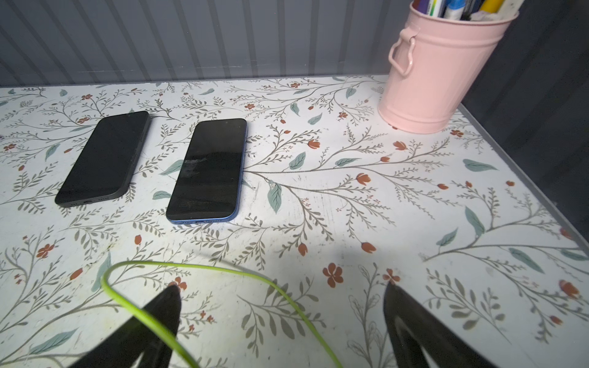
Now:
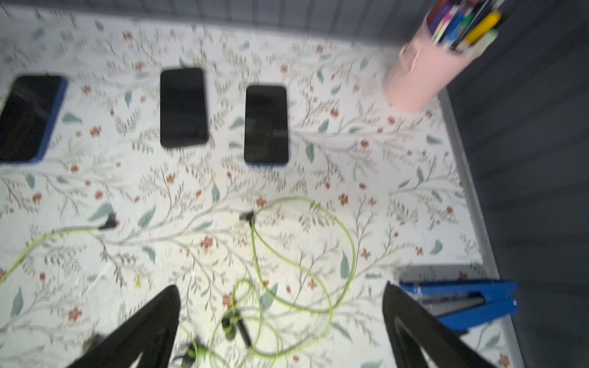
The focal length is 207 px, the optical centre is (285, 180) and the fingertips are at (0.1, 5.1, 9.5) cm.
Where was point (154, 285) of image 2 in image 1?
out of view
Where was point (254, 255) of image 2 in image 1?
out of view
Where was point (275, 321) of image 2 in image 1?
out of view
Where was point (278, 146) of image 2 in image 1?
[222, 191]
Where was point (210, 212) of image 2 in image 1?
[80, 311]
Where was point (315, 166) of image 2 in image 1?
[282, 218]
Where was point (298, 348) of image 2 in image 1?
out of view
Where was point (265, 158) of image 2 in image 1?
[198, 210]
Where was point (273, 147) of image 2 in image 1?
[215, 193]
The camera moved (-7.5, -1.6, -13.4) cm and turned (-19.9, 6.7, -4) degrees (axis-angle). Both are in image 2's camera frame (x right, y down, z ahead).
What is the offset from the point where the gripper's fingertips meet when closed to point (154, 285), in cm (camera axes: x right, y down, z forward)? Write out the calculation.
In image 1: out of view, so can't triangulate
Depth: about 25.8 cm
Right of the camera: about -16.3 cm
Down from the camera: about 12.3 cm
Offset = (right, down, depth) - fingertips = (-16.3, 12.3, 25.8) - (0.1, 5.1, 9.5) = (-16.4, 7.2, 16.3) cm
Would the fingertips close on that exact spot? no
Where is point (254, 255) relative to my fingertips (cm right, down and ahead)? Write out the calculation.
In image 1: out of view, so can't triangulate
Depth: about 28.1 cm
Right of the camera: about -4.1 cm
Down from the camera: about 9.5 cm
Offset = (right, down, depth) - fingertips = (-4.1, 9.5, 28.1) - (0.1, 5.1, 9.5) = (-4.2, 4.4, 18.6) cm
Would the fingertips close on that exact spot? no
